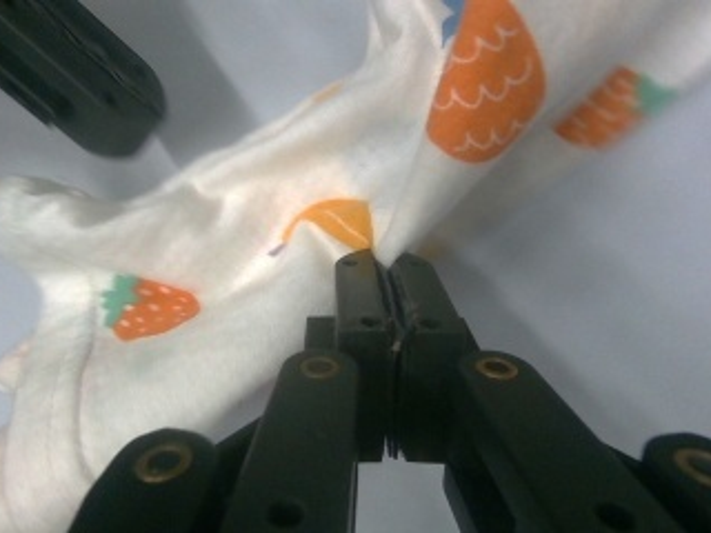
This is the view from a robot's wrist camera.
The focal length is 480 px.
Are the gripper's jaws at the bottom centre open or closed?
They are closed.
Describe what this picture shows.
A black robot gripper is pinching a piece of white fabric printed with colourful fruit, above a plain pale surface.
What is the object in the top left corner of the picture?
A dark, blocky part with a rounded end, possibly another gripper
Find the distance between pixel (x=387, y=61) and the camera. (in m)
0.120
